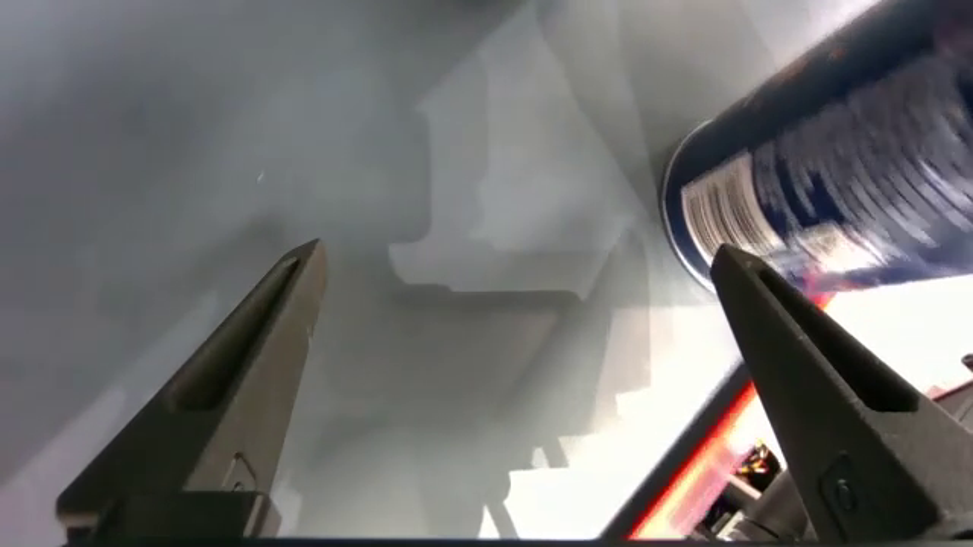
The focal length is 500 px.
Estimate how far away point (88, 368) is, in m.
0.156
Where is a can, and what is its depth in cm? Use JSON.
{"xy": [818, 180], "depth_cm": 10.2}
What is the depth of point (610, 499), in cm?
15.9
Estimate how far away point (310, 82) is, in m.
0.173
